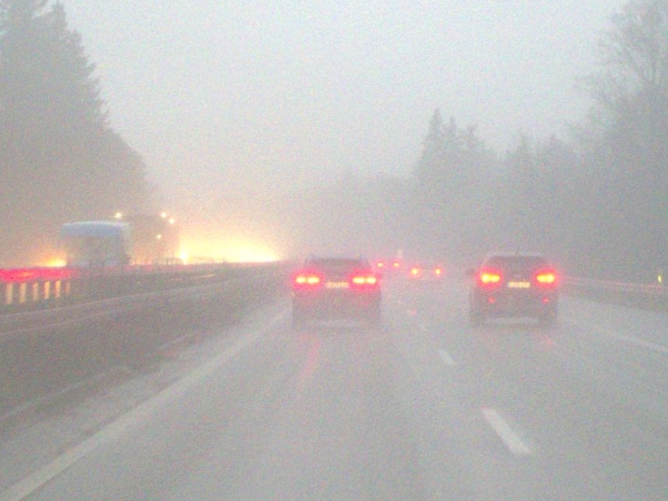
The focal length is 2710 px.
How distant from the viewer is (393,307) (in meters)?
55.6

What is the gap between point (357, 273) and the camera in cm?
5549

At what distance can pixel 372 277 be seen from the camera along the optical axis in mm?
55677

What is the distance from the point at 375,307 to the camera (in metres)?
55.8

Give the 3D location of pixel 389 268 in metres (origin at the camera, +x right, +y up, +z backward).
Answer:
(1.14, -0.37, -55.61)

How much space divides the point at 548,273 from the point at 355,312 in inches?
227

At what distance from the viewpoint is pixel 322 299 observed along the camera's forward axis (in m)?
55.6

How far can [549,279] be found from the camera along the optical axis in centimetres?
5939

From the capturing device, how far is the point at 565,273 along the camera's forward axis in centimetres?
5943

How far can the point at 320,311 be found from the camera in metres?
55.7

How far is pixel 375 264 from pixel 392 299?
2.66 ft

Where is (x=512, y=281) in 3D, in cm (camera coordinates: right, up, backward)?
(393, -68, -5952)

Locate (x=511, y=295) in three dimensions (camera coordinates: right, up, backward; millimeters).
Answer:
(3901, -991, -59350)

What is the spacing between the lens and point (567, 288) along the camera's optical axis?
195 ft

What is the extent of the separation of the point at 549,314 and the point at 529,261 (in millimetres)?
1293
